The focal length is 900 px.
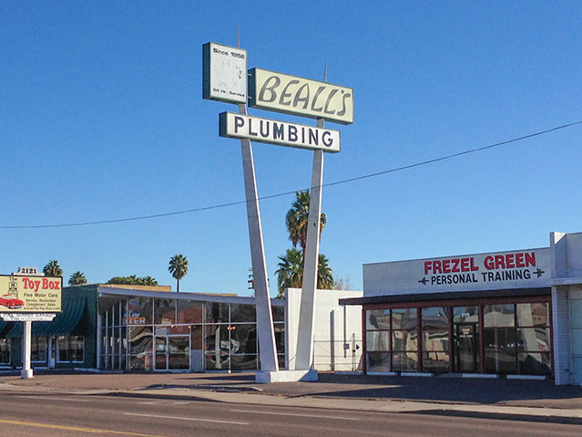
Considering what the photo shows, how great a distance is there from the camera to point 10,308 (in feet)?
159

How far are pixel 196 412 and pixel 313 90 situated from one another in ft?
62.4

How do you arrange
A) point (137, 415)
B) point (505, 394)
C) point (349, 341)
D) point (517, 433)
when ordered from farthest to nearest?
point (349, 341) > point (505, 394) > point (137, 415) > point (517, 433)

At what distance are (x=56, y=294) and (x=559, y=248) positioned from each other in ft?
94.7

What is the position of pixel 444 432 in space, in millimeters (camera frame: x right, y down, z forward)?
(3017, 4220, 17811)

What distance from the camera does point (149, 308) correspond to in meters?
53.5

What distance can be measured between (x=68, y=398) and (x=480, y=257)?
669 inches

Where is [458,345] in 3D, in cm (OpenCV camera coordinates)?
(682, 515, 3674)

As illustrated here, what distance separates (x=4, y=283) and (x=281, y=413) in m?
29.5

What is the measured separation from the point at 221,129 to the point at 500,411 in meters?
17.3

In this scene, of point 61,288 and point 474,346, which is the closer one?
point 474,346

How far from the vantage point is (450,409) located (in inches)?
941

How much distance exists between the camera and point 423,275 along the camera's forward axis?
38716 mm

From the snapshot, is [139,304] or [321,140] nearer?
[321,140]

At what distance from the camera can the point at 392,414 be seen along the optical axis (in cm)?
2324

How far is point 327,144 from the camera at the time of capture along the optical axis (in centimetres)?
3896

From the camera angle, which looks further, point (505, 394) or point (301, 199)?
point (301, 199)

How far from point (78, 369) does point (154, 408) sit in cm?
3409

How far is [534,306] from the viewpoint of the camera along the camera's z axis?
112 feet

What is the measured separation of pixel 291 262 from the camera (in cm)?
7429

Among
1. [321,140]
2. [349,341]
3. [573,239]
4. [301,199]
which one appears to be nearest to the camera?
[573,239]

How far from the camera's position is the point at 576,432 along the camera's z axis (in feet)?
59.4

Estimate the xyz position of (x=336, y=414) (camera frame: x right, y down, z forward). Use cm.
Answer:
(116, 497, 2295)
